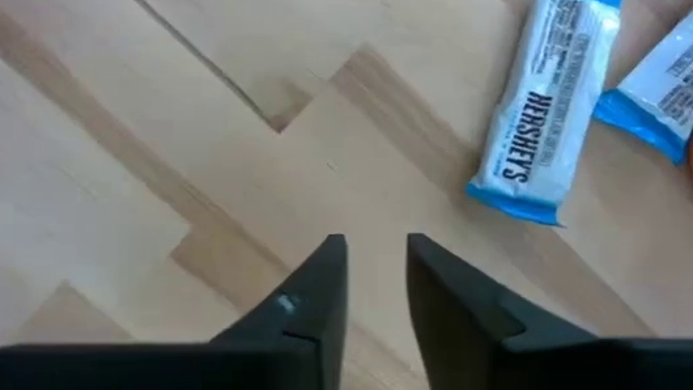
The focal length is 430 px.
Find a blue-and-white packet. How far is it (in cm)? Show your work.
Location: (521, 182)
Edge pixels: (510, 76), (595, 102)
Span in the image = √((595 - 510)² + (102 - 76)²) = 89 px
Physical span ≈ 2.9 cm
Depth = focal length × physical span / span in the image = 430 × 2.9 / 89 = 14.0 cm
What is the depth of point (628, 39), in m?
0.15
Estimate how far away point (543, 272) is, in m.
0.16
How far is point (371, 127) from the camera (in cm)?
15.0
